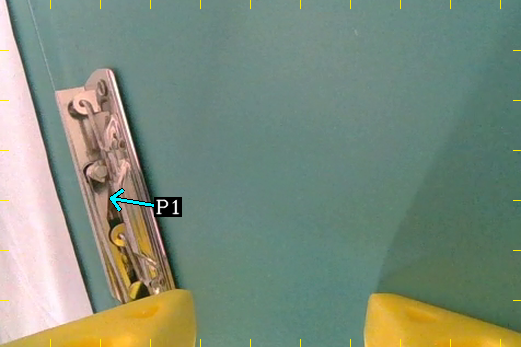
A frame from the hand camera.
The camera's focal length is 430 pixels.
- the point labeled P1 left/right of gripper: left
